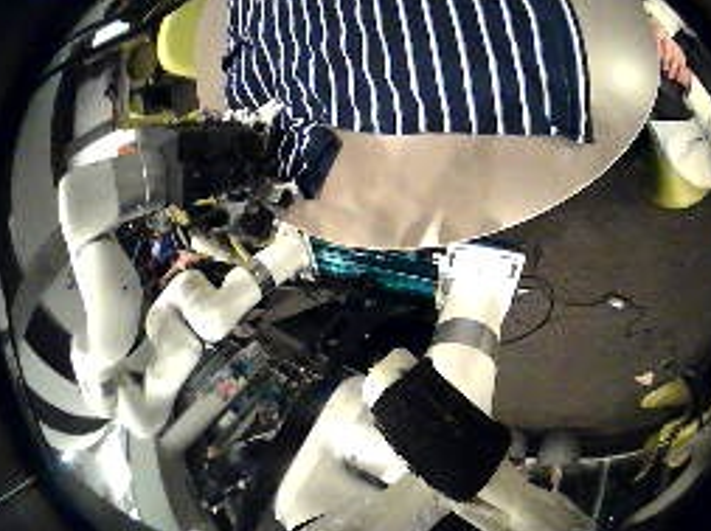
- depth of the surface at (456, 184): 22.5 cm
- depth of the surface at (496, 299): 28.2 cm
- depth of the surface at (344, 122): 24.8 cm
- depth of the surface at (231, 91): 27.9 cm
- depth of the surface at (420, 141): 22.3 cm
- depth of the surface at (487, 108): 15.5 cm
